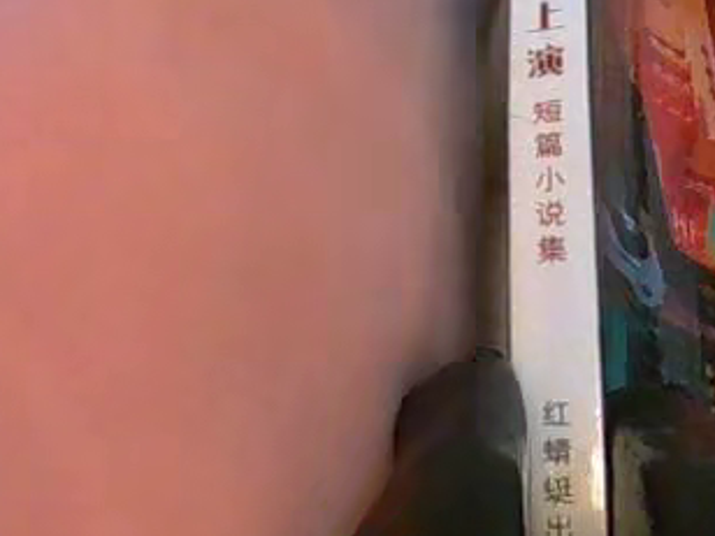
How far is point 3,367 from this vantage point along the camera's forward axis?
7.1cm

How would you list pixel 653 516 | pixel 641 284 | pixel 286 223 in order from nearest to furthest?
pixel 653 516
pixel 286 223
pixel 641 284

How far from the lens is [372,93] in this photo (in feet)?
0.333

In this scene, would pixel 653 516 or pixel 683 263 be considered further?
pixel 683 263

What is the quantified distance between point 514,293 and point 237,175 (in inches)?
1.20

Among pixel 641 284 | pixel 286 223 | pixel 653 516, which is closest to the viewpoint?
pixel 653 516

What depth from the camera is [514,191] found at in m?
0.102

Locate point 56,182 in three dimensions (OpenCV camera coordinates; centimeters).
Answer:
(-2.3, -0.7, 7.8)

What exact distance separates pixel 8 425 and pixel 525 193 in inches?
2.22

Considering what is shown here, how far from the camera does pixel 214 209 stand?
84 mm

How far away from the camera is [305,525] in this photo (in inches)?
3.03

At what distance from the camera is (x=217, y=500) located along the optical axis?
0.073m

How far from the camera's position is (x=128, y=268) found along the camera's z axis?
0.255ft

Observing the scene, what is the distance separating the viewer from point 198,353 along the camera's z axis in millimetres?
77

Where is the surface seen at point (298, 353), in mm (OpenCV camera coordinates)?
(-5, 8, 84)

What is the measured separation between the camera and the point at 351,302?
3.55 inches

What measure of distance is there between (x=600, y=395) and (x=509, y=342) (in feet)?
0.040

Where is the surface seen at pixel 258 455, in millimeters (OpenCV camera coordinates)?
(-8, 15, 77)

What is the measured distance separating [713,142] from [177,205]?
0.085 meters

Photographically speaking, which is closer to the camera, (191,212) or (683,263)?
(191,212)

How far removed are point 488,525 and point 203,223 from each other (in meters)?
0.035
